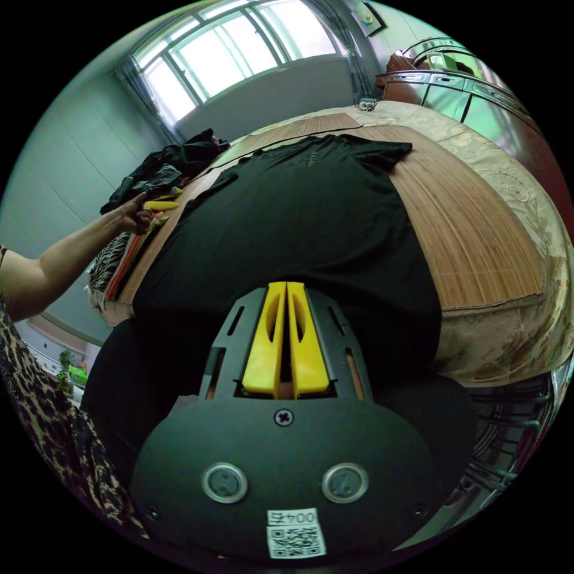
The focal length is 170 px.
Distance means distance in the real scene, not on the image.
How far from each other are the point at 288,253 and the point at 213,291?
0.125 meters

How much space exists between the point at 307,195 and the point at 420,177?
24.0cm

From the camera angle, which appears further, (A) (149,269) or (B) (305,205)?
(A) (149,269)

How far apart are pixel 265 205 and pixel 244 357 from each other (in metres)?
0.315

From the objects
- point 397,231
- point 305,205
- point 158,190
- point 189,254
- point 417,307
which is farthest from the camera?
point 158,190

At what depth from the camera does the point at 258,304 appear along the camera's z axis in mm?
95

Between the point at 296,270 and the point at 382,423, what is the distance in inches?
6.98

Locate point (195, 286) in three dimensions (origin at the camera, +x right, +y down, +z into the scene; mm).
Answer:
(-161, -5, 258)

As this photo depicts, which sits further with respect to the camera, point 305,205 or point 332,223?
point 305,205

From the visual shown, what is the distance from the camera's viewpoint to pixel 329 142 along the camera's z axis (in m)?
0.424

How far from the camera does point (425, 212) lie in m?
0.183

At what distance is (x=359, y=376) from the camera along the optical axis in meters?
0.062

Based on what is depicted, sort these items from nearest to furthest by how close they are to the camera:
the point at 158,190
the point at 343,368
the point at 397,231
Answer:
the point at 343,368 → the point at 397,231 → the point at 158,190

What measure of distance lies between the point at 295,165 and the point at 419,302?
449mm

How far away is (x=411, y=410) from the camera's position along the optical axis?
100mm

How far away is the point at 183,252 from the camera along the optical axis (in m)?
0.344

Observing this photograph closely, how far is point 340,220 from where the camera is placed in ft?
0.727

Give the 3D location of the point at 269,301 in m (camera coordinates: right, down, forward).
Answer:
(-0.011, 0.007, 0.098)

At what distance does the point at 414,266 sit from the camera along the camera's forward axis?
0.149 meters

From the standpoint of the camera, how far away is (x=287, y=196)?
0.994 feet

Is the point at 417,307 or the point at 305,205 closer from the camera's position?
the point at 417,307

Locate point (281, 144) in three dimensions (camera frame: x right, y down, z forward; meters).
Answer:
(-0.031, -0.624, 0.557)

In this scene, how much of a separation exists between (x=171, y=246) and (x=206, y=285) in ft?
0.906
